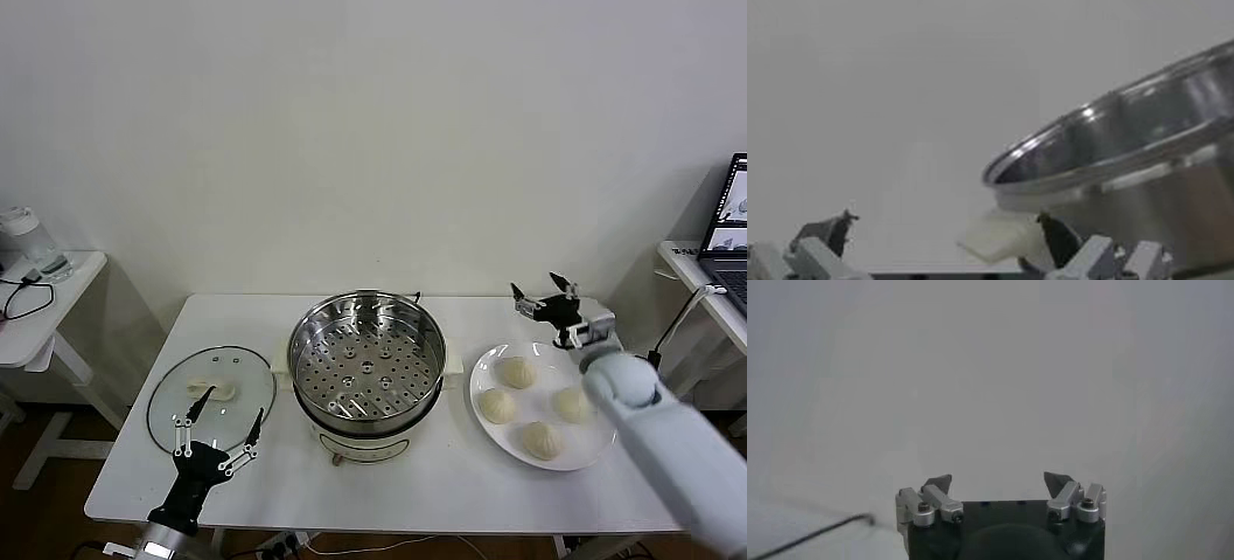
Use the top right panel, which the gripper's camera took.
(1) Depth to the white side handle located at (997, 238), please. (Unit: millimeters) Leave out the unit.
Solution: 353
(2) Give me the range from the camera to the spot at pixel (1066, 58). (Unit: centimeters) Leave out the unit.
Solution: 75.5
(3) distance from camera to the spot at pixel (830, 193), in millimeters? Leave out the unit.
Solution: 645
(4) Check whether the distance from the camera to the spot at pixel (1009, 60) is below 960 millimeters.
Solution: Yes
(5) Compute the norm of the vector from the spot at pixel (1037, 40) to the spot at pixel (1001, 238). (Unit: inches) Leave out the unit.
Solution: 17.7
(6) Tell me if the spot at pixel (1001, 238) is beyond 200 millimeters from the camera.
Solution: Yes
